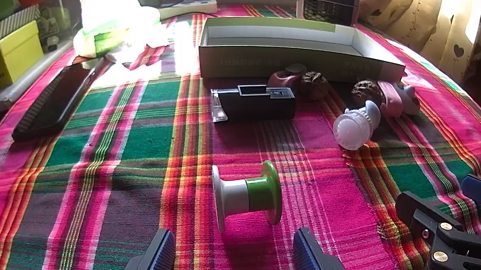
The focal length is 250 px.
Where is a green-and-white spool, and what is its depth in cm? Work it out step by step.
Pixel: (259, 194)
Endpoints: (215, 199), (281, 191)
Apparent span = √((281 - 215)² + (199 - 191)²) = 66 px
Physical span ≈ 3.0 cm
Distance = focal length × physical span / apparent span = 250 × 3.0 / 66 = 11.4 cm
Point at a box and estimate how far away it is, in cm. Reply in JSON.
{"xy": [237, 47], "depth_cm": 21.5}
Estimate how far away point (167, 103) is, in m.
0.21
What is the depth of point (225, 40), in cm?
32.7
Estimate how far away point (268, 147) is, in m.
0.17
